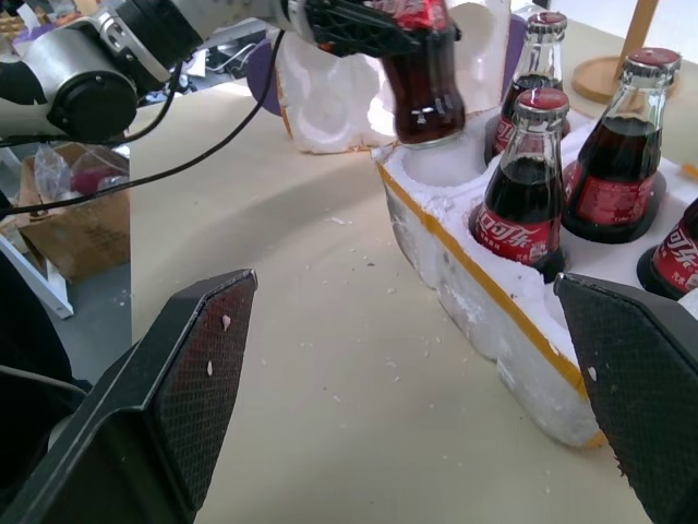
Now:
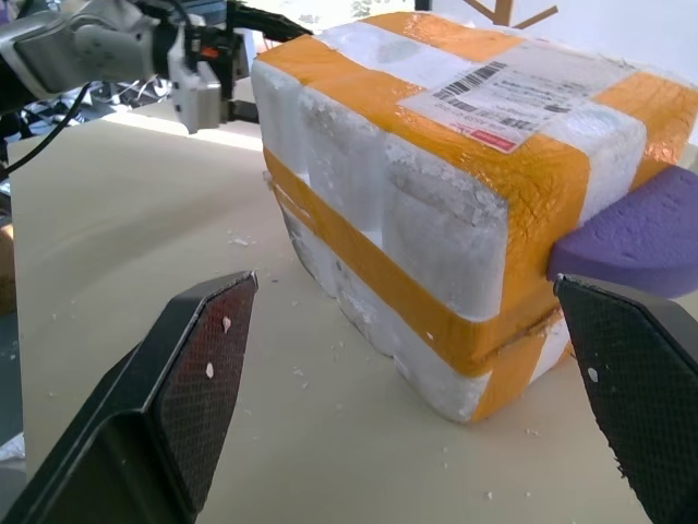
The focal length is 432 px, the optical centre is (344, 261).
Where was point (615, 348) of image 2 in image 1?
on the gripper
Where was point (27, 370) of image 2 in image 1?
[137, 327]
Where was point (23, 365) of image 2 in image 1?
[134, 321]
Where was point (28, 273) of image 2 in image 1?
[141, 235]
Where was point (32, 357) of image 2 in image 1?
[141, 315]
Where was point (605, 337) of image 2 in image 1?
on the gripper
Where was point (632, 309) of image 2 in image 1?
on the gripper
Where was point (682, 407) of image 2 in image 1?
on the gripper
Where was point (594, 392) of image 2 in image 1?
on the gripper
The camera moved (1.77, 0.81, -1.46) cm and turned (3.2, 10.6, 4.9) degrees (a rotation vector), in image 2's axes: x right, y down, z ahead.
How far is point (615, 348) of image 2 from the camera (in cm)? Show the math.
Same point in image 1: it moves with the camera, so can't triangulate
Estimated depth: about 7.8 cm
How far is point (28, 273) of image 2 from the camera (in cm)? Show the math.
Same point in image 1: (141, 235)
Lens distortion: small
Without the rotation = (141, 235) rotated by (-3.2, -10.6, -4.9) degrees = (32, 281)
Parallax in y = 281 - 273 = 8 px, too small to triangulate
Estimated depth: about 47.8 cm
